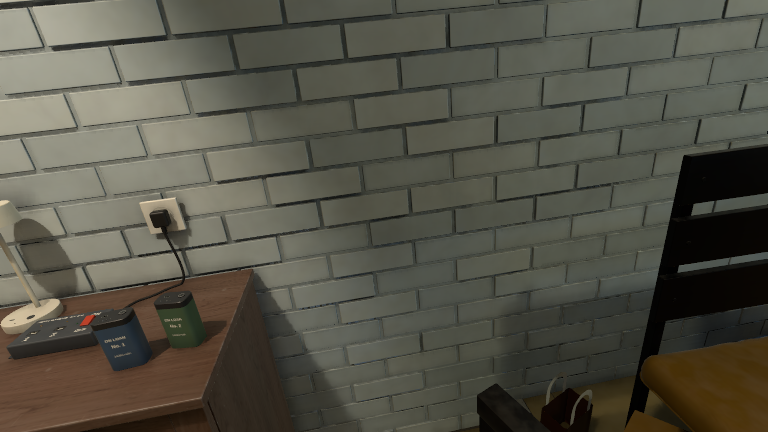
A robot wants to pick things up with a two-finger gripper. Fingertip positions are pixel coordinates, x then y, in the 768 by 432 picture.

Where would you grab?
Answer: [[155, 324], [197, 297]]

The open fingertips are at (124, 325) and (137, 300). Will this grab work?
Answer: No

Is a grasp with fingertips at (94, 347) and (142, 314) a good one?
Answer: Yes

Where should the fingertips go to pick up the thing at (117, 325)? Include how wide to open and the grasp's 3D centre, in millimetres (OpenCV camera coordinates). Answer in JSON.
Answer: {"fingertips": [[92, 342], [141, 317]], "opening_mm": 75, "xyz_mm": [-471, 201, 629]}

